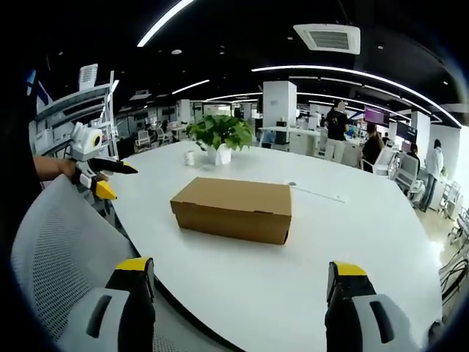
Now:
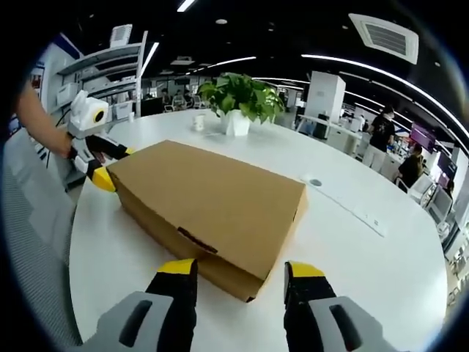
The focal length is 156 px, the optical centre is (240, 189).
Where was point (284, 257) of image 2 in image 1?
[291, 223]
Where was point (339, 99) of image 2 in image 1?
[293, 102]
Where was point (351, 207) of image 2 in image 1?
[319, 191]
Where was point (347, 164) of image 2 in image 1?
[311, 164]
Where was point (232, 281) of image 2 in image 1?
[280, 226]
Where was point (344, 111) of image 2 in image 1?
[300, 111]
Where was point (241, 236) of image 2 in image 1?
[278, 206]
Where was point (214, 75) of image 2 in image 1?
[170, 104]
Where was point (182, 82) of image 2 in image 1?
[140, 116]
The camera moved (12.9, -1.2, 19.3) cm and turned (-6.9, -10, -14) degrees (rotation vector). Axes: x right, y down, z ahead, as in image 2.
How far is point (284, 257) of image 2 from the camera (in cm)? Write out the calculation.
In image 1: (291, 223)
Lens distortion: too large to triangulate
Estimated depth ≈ 20.7 cm
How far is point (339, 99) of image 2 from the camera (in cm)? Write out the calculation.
In image 1: (293, 102)
Lens distortion: too large to triangulate
Estimated depth ≈ 391.6 cm
